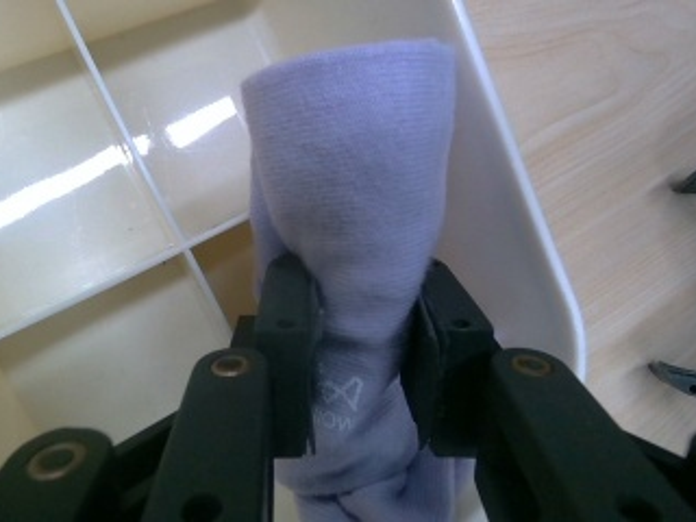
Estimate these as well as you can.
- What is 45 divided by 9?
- 5
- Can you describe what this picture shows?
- A dark two-jawed gripper holds a folded lilac sock-like fabric item over a pale divided tray on a light wooden surface.
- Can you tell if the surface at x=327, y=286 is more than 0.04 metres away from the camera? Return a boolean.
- true
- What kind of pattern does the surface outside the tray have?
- Light wood grain
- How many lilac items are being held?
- Just one
